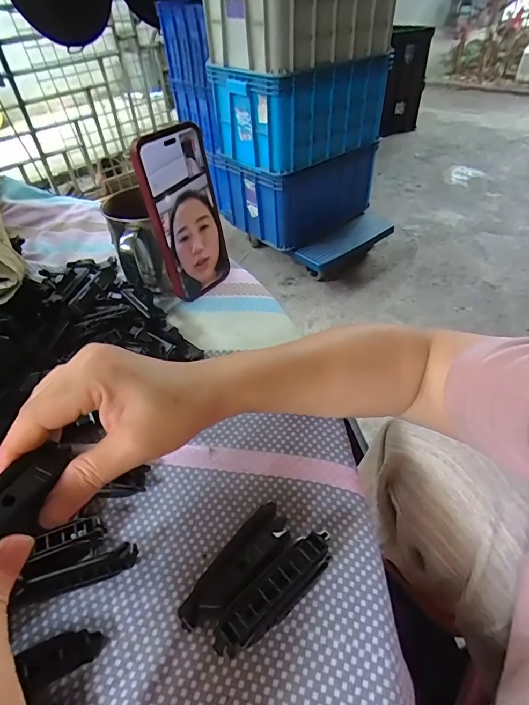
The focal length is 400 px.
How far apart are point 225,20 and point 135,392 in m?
1.708

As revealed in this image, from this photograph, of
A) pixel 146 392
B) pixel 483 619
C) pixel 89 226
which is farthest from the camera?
pixel 89 226

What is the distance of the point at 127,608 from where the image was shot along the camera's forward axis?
0.234 m

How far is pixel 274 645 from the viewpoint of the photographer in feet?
0.713

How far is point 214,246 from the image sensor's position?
44.1 cm

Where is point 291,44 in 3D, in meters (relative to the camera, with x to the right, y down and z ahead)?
(0.086, -1.002, 1.317)

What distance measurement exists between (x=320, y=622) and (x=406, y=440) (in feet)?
0.612

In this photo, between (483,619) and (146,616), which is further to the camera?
(483,619)

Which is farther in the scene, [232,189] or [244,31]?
[232,189]

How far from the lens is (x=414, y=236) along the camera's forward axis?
2.104 meters

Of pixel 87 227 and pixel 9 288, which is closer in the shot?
pixel 9 288

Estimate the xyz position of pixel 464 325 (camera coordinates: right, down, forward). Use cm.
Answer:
(79.6, -10.8, 160.9)

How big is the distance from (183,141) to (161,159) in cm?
3.0

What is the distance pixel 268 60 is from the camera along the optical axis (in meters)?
1.343

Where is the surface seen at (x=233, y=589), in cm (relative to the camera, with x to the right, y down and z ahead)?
(-1.7, 12.9, 22.0)

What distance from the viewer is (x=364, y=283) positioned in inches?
74.55

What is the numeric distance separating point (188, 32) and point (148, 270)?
212.7 centimetres

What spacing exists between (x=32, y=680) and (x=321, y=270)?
65.34 inches

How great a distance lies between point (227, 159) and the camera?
176.1 cm

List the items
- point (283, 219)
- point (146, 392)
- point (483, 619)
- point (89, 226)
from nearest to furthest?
1. point (146, 392)
2. point (483, 619)
3. point (89, 226)
4. point (283, 219)

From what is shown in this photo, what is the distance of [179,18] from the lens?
1970mm

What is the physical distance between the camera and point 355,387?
0.961 ft

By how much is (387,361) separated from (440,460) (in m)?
0.112
